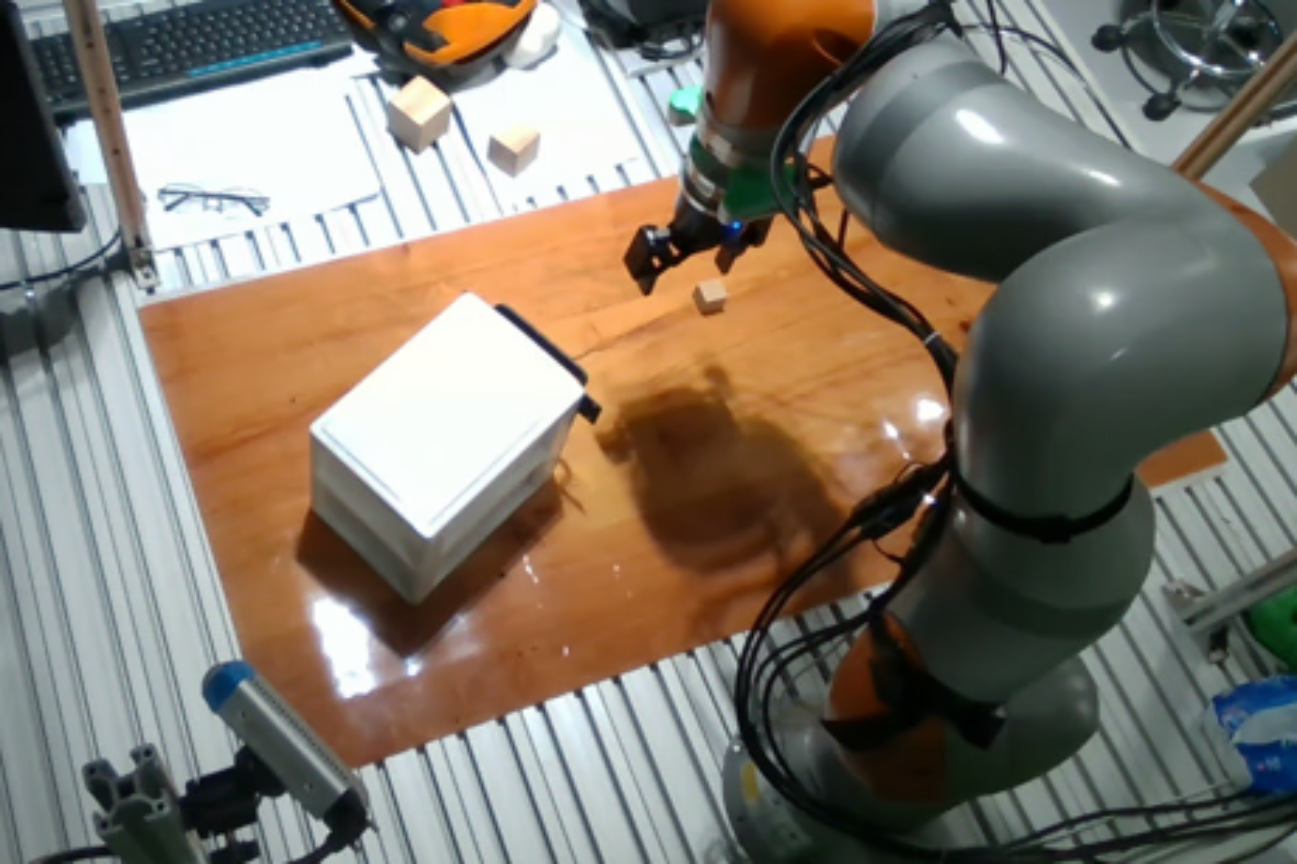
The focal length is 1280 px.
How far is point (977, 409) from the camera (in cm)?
75.8
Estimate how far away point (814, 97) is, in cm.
100.8
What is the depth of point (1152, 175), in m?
0.792
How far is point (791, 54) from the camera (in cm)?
96.7
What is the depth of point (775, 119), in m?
1.039
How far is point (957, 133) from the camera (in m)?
0.829
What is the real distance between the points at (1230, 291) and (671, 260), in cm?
61.4
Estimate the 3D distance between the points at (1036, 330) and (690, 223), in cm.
53.6
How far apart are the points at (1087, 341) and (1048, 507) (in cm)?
12.2
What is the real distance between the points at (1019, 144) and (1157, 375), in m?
0.194
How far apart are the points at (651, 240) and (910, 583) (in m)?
0.443
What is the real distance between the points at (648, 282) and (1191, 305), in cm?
65.5
